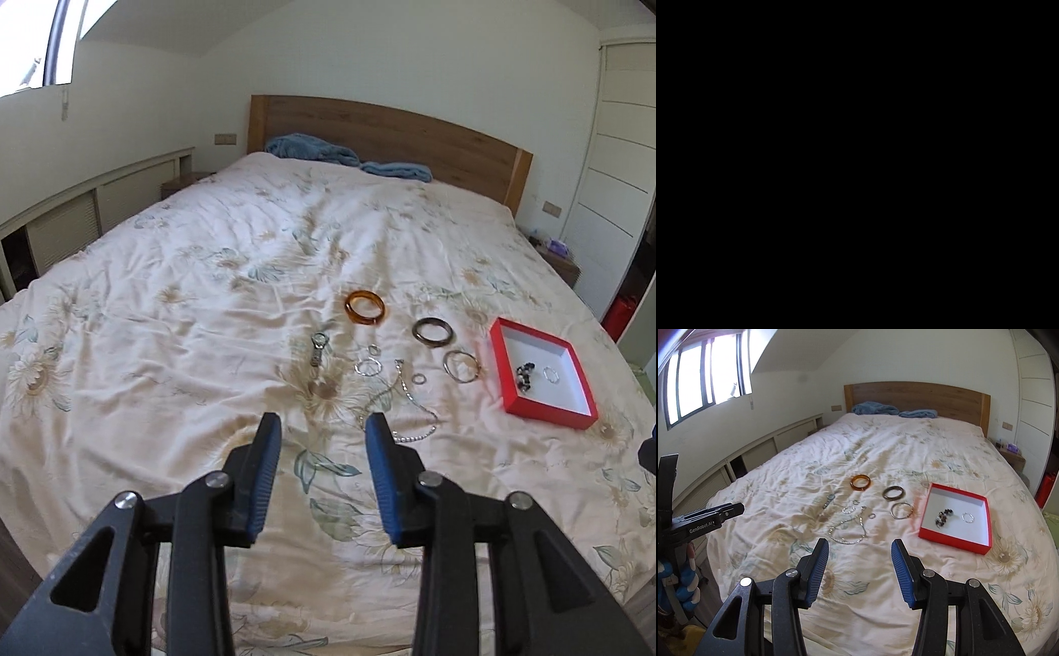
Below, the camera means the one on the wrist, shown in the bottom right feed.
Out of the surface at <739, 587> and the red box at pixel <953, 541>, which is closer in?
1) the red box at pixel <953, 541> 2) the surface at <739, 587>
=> 2
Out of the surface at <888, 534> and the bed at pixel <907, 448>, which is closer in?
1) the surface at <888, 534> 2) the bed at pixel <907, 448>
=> 1
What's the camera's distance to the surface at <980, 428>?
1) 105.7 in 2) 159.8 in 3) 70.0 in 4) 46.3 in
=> 4
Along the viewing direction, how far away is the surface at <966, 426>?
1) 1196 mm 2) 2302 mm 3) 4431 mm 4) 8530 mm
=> 1
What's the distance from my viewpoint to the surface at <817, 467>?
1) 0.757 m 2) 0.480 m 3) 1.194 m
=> 1
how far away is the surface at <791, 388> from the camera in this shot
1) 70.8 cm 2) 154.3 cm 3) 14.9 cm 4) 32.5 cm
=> 2
